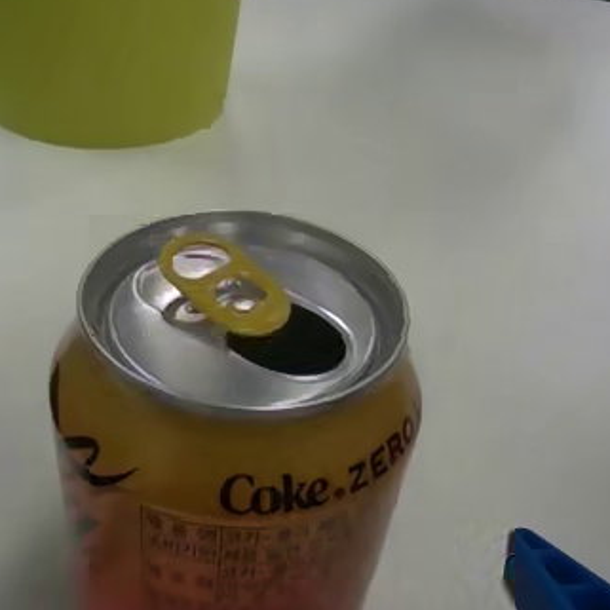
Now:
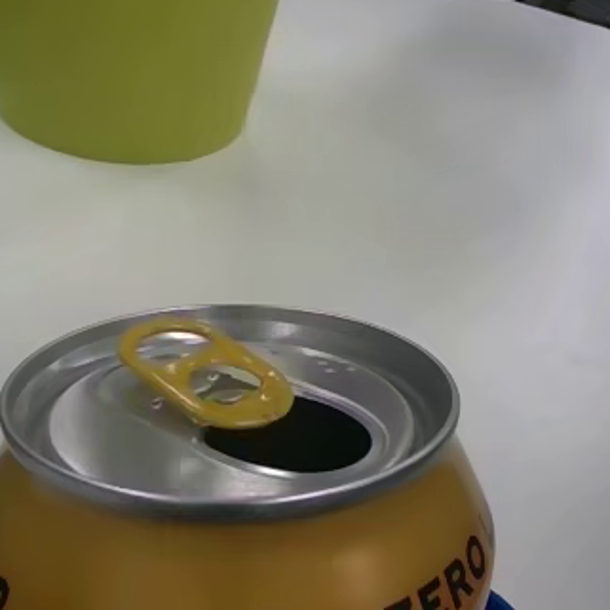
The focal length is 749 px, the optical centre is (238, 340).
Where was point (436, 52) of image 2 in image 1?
[416, 32]
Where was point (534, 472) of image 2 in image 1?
[506, 389]
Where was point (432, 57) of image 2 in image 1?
[412, 37]
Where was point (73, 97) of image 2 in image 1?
[55, 90]
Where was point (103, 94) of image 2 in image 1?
[83, 83]
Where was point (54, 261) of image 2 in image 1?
[42, 236]
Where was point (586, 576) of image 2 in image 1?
[556, 477]
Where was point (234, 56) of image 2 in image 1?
[205, 38]
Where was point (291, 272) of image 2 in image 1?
hidden
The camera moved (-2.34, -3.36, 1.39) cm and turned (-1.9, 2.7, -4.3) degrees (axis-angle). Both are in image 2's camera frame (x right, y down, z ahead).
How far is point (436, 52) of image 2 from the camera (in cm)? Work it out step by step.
Match in image 1: (416, 32)
Lens distortion: small
Corrected for the turn = (416, 32) rotated by (1.9, -2.7, 4.3) degrees = (405, 19)
Parallax in y = 19 - 52 = -33 px
Pixels from centre = 19 - 340 = -321 px
Depth = (focal length × move down - pixels from centre × move ahead) / parallax = (749 × (-3.36) - (-321) × 1.39) / (-33) = (-2516.64 - (-446.19)) / (-33) = -2070.45 / (-33) = 62.7 cm
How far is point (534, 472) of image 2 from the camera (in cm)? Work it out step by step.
Match in image 1: (506, 389)
Lens distortion: small
Corrected for the turn = (506, 389) rotated by (1.9, -2.7, 4.3) degrees = (463, 382)
Parallax in y = 382 - 472 = -90 px
Pixels from centre = 382 - 340 = 42 px
Depth = (focal length × move down - pixels from centre × move ahead) / parallax = (749 × (-3.36) - 42 × 1.39) / (-90) = (-2516.64 - 58.38) / (-90) = -2575.02 / (-90) = 28.6 cm
